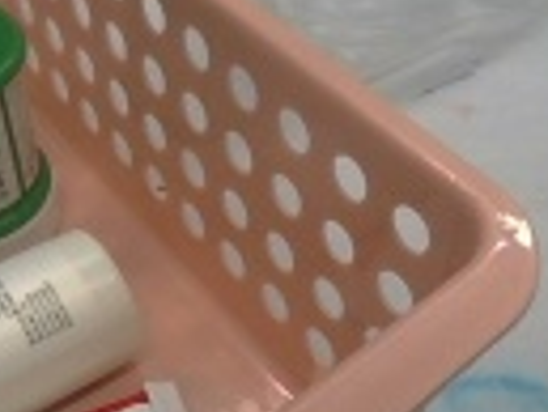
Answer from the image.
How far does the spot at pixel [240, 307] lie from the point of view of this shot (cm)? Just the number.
20.9

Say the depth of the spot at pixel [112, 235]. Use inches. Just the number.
9.2

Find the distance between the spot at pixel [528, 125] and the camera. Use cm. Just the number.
27.0

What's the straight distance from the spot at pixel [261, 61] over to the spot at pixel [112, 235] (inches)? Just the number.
3.4

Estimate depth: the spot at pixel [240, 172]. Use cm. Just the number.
18.5

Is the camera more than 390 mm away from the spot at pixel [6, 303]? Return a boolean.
False

